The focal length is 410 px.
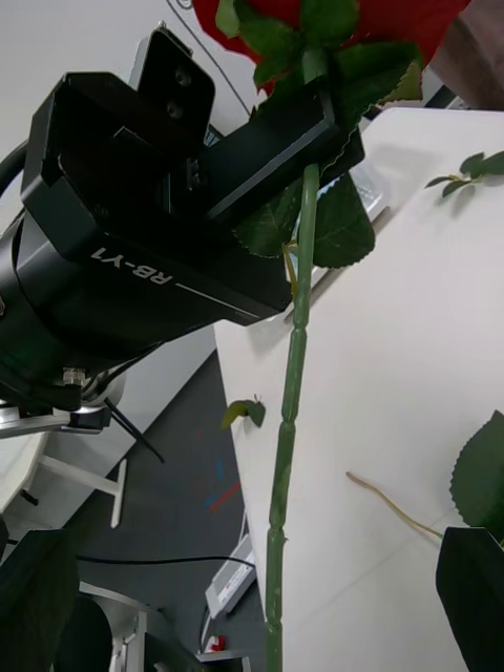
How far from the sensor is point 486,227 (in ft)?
1.86

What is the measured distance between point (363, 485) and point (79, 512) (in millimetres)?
3863

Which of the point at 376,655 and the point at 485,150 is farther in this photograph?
the point at 485,150

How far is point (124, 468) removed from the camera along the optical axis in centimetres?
333.6

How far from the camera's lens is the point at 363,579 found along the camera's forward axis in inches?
17.68

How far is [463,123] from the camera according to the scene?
734mm

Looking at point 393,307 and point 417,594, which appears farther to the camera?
point 393,307

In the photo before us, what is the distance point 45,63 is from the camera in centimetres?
209.2

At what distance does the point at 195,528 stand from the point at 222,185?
226.1 cm

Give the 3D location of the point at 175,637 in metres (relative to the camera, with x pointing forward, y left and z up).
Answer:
(0.630, 0.109, -0.464)

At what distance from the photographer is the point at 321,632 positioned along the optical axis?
455 mm

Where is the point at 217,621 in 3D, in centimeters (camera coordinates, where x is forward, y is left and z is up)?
(165.9, 11.7, -115.3)

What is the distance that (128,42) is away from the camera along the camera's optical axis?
83.90 inches

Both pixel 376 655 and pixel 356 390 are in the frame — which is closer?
pixel 376 655

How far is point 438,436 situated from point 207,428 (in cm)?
222.1

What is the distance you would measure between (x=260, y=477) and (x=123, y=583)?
2.29 m

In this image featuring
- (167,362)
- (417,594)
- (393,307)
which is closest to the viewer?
(417,594)

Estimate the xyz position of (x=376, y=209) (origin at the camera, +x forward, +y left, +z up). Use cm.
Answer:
(76.3, -24.1, 23.8)

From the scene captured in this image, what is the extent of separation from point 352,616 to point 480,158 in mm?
669

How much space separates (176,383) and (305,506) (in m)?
2.71

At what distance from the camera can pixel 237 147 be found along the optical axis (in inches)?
5.50

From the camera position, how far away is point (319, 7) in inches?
4.54

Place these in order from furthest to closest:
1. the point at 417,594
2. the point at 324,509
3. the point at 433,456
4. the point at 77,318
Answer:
the point at 324,509 > the point at 433,456 > the point at 417,594 > the point at 77,318
